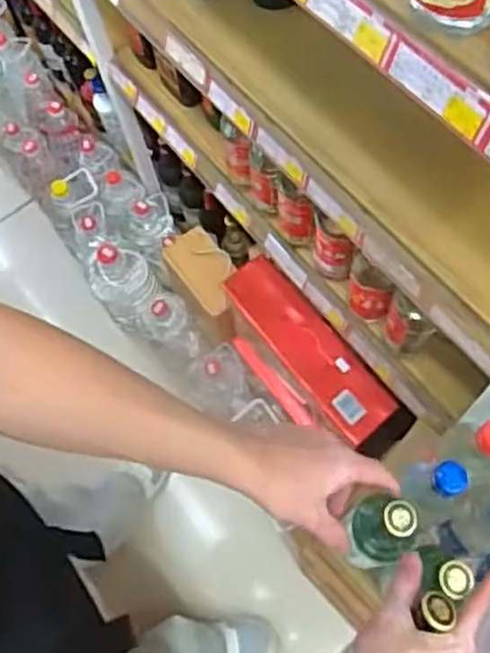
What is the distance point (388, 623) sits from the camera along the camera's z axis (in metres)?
0.602

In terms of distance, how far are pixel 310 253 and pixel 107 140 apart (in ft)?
3.208

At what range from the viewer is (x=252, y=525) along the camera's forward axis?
165.2cm

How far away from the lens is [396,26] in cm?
46.6

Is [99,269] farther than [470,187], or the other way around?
[99,269]

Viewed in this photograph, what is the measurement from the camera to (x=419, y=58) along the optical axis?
0.460 m

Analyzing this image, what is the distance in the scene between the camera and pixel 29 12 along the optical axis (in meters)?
1.754

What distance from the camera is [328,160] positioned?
0.793m

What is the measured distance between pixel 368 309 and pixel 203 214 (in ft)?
2.186

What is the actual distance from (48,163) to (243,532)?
3.287ft

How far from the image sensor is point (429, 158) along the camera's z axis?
745mm

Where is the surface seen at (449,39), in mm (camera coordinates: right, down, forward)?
(146, -204, 454)

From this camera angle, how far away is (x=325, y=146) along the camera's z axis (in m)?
0.801

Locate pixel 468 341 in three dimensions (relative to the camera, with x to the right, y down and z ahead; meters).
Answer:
(0.230, 0.011, 0.711)

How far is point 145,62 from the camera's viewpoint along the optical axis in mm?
1188

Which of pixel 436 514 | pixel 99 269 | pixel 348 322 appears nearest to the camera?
pixel 436 514

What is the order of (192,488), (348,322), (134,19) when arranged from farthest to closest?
(192,488), (348,322), (134,19)

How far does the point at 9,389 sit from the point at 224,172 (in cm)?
72.8

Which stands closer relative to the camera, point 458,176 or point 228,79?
point 458,176

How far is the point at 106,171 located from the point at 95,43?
1.813ft

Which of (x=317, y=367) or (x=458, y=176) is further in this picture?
(x=317, y=367)

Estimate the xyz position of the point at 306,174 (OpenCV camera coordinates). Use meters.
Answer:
(0.073, -0.181, 0.785)

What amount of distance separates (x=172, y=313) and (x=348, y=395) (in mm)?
589
